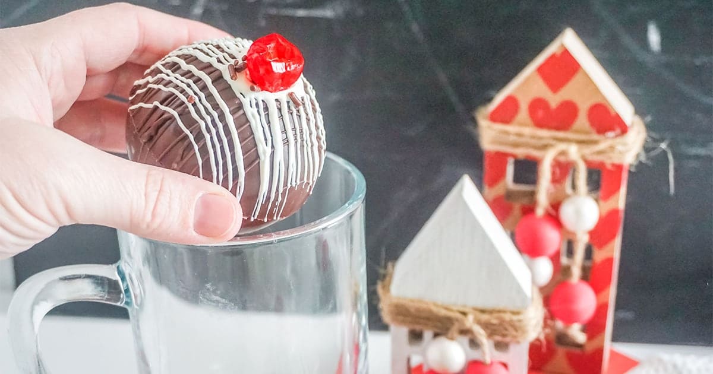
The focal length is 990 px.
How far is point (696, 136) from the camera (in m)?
0.47
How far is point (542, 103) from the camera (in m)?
0.43
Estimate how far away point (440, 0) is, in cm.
45.7
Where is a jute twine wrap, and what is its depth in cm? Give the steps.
Location: (565, 151)
Edges: (478, 131), (634, 162)
Size in the image = √((634 − 478)² + (162 − 131)²) = 159 px
Real size ≈ 7.0 cm
Depth = focal length × real size ÷ size in the image = 990 × 7.0 ÷ 159 = 43.6 cm
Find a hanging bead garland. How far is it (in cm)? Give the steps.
Location: (545, 244)
Edges: (556, 145), (566, 323)
Size in the image = √((566 − 556)² + (323 − 145)²) = 178 px
Real size ≈ 8.0 cm
Depth = focal length × real size ÷ size in the image = 990 × 8.0 ÷ 178 = 44.5 cm
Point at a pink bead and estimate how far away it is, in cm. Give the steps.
Location: (573, 302)
Edges: (549, 303), (596, 301)
Size in the image = √((596 − 549)² + (303 − 301)²) = 47 px
Real size ≈ 2.1 cm
Depth = focal length × real size ÷ size in the image = 990 × 2.1 ÷ 47 = 44.2 cm
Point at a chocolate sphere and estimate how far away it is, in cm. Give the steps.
Location: (230, 127)
Edges: (143, 77), (316, 177)
Size in the image = √((316 − 143)² + (177 − 77)²) = 200 px
Real size ≈ 7.3 cm
Depth = focal length × real size ÷ size in the image = 990 × 7.3 ÷ 200 = 36.1 cm
